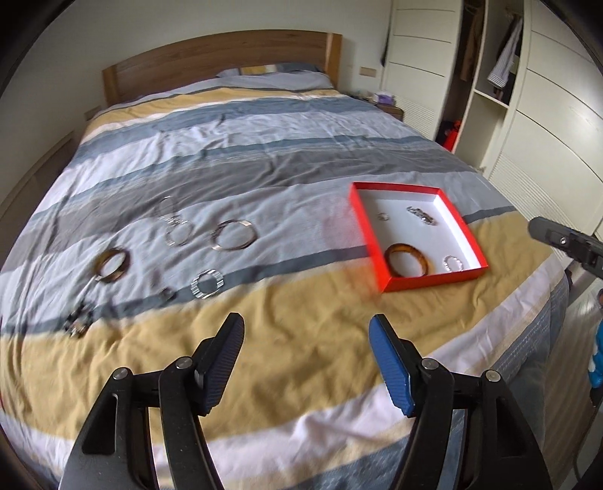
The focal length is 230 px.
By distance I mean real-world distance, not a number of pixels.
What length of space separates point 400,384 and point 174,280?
12.11 inches

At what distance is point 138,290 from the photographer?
0.267m

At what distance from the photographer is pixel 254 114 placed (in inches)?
31.98

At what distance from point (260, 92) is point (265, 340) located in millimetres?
1384

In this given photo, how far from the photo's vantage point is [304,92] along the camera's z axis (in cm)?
119.8

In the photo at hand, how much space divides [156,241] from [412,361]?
0.387m

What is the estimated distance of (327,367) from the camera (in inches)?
8.99

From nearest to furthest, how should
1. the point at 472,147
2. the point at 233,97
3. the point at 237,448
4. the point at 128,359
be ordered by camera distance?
the point at 237,448 → the point at 128,359 → the point at 233,97 → the point at 472,147

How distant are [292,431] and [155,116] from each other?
1.403 metres

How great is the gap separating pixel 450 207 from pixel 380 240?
18.6 cm

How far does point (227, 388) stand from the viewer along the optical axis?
0.639 ft

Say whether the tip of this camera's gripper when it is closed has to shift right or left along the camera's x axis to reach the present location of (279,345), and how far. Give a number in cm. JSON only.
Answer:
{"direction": "left", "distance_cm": 2.9}

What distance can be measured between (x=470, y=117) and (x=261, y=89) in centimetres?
141.8

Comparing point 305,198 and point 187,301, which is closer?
point 187,301

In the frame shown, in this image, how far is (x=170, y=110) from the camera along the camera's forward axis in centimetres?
92.0

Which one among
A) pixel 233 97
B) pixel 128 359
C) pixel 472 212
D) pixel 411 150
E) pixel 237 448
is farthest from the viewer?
pixel 233 97

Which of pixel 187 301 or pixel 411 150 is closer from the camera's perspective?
pixel 187 301

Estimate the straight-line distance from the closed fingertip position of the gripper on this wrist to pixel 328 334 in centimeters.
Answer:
13.7

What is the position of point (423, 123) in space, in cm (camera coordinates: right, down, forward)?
(90.8, -103.2, 142.3)

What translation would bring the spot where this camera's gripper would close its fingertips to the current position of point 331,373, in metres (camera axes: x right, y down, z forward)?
(0.026, 0.090, 0.094)

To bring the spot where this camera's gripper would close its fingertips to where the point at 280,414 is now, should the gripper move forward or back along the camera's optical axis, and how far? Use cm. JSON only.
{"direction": "forward", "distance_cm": 6.0}

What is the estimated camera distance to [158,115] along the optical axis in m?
0.884

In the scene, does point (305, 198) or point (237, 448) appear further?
point (305, 198)

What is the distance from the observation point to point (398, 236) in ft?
1.229

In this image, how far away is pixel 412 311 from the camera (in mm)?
287

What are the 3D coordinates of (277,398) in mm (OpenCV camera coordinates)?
(-29, 140, 199)

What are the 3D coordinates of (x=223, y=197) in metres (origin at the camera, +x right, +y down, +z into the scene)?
(-0.157, -0.111, 0.409)
